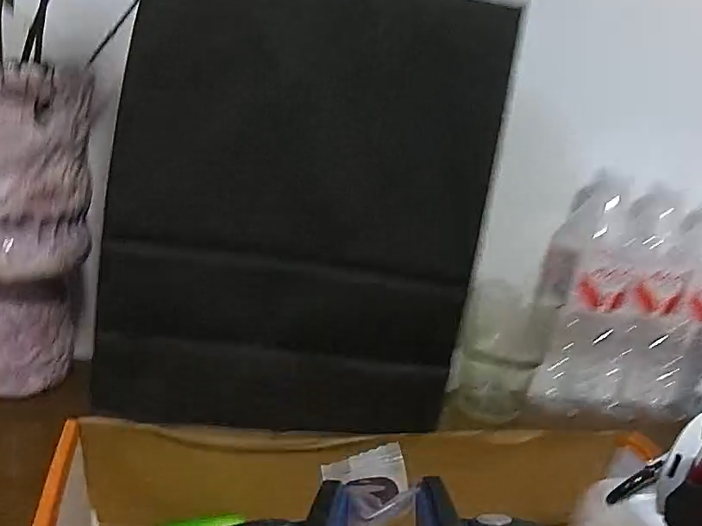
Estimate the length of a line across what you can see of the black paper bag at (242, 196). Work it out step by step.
True span ≈ 24.8 cm
Edges: (108, 172), (479, 240)
Apparent span = √((479 - 108)² + (240 - 172)²) = 377 px
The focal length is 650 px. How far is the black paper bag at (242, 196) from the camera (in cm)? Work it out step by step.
Depth = focal length × true span / apparent span = 650 × 24.8 / 377 = 42.8 cm
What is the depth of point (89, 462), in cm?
29.4
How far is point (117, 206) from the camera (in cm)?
38.2
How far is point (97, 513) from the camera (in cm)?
30.5
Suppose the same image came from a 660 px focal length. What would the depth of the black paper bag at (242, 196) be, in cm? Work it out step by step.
Depth = focal length × true span / apparent span = 660 × 24.8 / 377 = 43.4 cm
